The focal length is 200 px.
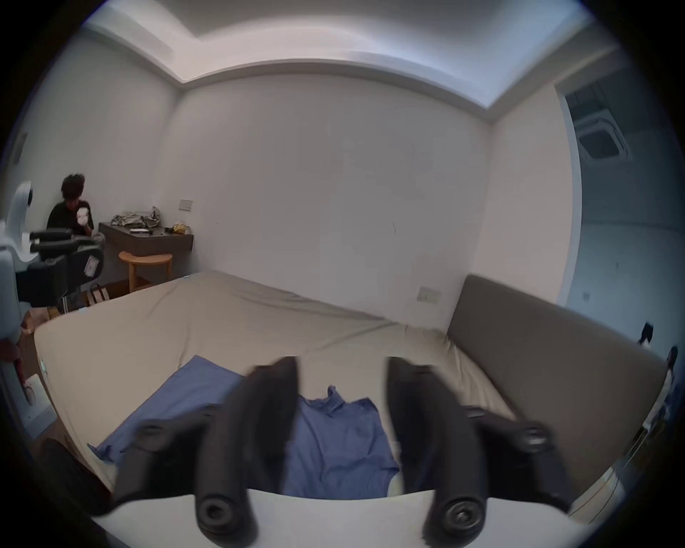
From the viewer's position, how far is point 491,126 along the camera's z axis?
1142 millimetres

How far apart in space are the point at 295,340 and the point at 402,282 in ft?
2.90

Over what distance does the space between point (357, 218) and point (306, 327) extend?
0.80 meters

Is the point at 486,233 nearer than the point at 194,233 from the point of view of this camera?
Yes

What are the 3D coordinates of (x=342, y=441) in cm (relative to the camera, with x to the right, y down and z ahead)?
(-0.2, 45.1, 42.4)

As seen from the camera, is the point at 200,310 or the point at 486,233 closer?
the point at 200,310

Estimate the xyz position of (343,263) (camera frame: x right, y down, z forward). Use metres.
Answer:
(0.001, -0.075, 1.429)

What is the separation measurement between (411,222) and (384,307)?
643 millimetres

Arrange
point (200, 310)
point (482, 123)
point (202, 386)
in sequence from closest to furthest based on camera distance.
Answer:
point (202, 386) < point (200, 310) < point (482, 123)

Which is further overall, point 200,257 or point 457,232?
point 200,257

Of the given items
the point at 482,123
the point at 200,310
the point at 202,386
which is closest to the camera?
the point at 202,386

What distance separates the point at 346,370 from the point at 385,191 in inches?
45.67

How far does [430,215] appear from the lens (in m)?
1.34

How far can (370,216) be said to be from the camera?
1.36 meters

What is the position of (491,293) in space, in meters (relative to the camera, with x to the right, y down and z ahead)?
(0.909, 0.117, 1.021)

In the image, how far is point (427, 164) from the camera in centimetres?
127.0

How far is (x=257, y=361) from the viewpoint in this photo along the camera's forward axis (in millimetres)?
670

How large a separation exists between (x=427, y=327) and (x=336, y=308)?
73.5 cm

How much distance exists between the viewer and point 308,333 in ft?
3.23

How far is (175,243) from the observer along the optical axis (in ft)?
4.10

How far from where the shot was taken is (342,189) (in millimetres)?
1340

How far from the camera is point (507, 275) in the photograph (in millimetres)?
960

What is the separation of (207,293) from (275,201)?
799 millimetres
